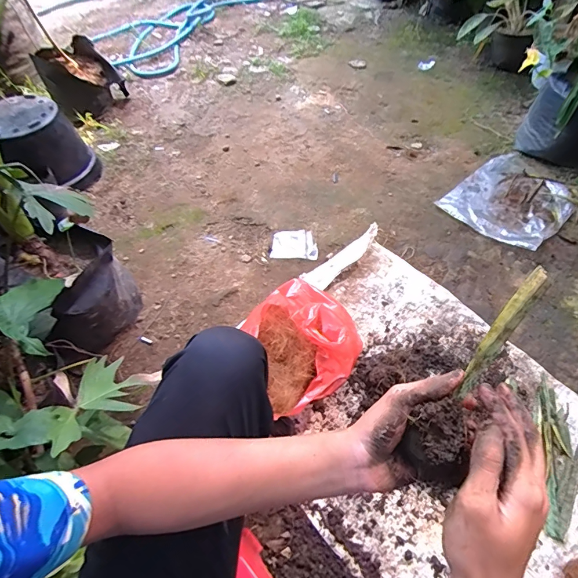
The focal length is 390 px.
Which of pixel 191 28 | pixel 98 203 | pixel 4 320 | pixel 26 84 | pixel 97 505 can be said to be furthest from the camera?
pixel 191 28

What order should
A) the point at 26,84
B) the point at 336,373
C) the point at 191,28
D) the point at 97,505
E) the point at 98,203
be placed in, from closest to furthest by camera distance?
the point at 97,505
the point at 336,373
the point at 98,203
the point at 26,84
the point at 191,28

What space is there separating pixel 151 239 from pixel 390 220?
747 mm

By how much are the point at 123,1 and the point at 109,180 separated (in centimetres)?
137.4

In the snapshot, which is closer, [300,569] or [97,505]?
[97,505]

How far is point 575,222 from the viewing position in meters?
1.14

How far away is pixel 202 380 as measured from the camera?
1.469ft

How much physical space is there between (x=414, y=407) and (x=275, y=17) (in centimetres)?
224.2

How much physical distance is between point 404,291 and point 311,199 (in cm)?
45.2

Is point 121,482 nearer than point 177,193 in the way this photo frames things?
Yes

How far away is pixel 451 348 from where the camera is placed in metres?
0.93

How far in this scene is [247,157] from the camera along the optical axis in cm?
142.9

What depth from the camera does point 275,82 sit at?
1.71 m

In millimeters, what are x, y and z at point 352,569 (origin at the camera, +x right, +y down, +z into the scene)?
(118, 515, 700)

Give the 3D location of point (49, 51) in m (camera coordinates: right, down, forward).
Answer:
(-0.870, -0.870, 1.489)

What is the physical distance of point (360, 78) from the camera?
5.545 feet

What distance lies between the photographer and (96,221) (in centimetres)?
125.9

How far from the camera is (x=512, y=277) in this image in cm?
103.9

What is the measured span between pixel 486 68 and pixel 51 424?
6.614ft

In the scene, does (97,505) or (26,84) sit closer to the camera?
(97,505)

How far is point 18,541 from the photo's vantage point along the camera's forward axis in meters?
0.28

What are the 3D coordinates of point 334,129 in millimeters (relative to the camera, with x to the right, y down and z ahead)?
(182, -630, 1520)

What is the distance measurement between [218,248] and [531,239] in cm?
94.0
